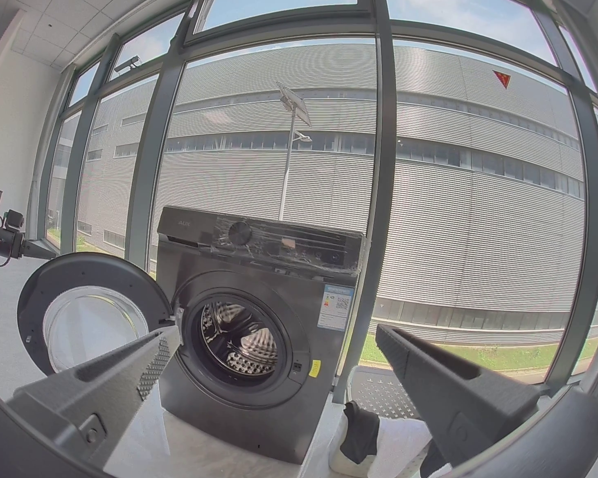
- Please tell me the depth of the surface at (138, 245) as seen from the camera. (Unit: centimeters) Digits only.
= 130.1
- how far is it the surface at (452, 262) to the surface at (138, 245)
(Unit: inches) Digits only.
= 76.3
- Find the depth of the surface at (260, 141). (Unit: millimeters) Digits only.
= 1149
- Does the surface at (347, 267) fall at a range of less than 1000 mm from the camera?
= Yes.
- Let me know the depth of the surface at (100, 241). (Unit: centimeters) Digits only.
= 152.7
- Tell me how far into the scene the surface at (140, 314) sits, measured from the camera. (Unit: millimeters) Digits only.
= 495
